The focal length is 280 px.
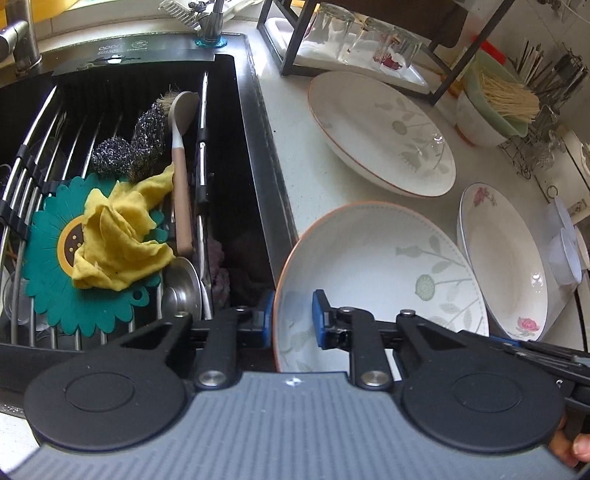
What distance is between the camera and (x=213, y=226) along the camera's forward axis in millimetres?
249

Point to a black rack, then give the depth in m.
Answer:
(297, 40), 0.262 m

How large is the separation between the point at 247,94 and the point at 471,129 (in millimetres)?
360

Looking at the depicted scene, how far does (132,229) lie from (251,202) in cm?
11.8

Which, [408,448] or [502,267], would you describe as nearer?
[408,448]

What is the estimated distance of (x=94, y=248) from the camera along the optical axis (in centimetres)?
20.5

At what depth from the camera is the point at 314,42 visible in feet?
1.11

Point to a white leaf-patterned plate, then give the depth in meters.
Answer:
(376,273), 0.202 meters

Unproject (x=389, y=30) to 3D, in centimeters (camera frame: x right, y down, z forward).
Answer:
(15.1, -32.0, 33.3)

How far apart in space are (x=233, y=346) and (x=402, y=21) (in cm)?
48.9

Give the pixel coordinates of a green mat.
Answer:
(48,266)

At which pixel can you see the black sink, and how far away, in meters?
[236,155], 0.246 meters

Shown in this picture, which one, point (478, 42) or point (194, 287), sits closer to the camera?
point (194, 287)

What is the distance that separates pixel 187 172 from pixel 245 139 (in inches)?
3.09

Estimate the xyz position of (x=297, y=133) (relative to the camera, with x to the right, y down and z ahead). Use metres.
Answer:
(0.003, -0.099, 0.263)

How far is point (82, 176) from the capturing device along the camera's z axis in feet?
0.82

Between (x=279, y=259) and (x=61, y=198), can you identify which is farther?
(x=61, y=198)

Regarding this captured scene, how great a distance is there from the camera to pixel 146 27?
0.29 m

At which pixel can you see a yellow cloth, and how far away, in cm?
(118, 236), 20.5 cm

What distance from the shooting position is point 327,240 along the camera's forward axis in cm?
17.9

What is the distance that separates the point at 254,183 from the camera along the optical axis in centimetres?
22.2

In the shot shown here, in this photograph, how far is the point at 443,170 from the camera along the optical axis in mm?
280
